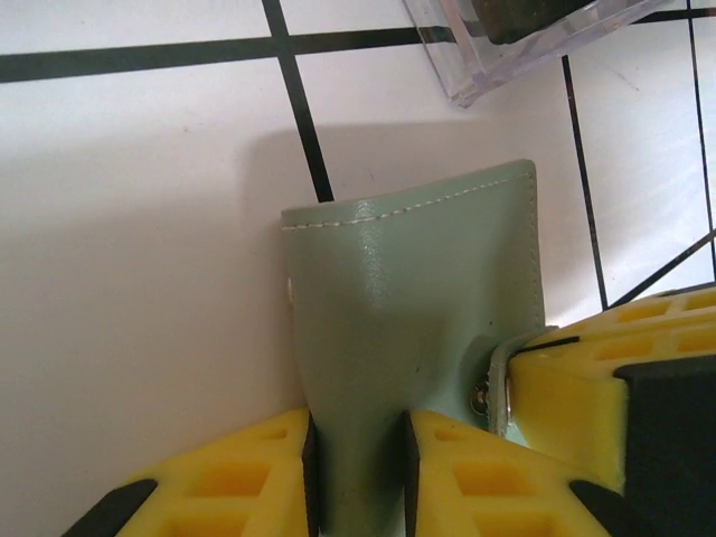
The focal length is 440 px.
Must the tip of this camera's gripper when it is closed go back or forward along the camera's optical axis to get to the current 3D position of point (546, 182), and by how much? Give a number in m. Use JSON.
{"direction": "forward", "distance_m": 0.045}

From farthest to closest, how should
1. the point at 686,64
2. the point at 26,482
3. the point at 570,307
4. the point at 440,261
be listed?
the point at 686,64 > the point at 570,307 > the point at 440,261 > the point at 26,482

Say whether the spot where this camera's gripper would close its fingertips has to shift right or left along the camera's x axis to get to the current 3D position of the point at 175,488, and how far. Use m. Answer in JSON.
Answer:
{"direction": "left", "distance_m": 0.027}

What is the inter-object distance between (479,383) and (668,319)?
0.136 feet

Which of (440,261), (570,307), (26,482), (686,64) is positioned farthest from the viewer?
(686,64)

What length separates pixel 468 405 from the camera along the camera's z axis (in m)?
0.104

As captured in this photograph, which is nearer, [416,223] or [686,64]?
[416,223]

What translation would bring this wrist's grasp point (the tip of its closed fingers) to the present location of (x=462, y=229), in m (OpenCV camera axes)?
(0.022, -0.043, 0.002)

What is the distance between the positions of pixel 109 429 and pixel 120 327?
0.057ft

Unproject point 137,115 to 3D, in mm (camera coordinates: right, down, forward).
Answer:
(-38, -27, 75)

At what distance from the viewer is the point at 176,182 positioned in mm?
79

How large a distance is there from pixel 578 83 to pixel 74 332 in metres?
0.160

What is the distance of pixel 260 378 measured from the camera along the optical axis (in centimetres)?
8.9

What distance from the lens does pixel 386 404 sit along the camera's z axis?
0.087 m

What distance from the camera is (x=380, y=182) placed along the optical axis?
4.09 inches

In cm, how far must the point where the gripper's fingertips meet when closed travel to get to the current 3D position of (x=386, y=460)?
0.8

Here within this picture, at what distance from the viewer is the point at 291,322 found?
0.093 metres

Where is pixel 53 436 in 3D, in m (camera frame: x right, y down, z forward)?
(-0.049, 0.027, 0.070)

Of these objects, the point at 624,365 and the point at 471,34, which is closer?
the point at 624,365

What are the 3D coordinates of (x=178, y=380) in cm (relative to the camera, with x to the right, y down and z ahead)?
(-3.2, 2.0, 8.1)

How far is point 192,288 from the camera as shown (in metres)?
0.082

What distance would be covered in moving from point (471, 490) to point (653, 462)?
0.028m

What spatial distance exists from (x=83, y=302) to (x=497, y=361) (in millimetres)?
86

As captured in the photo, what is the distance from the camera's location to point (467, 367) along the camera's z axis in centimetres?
10.2

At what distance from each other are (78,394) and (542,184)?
13.1 centimetres

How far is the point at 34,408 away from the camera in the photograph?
0.069 meters
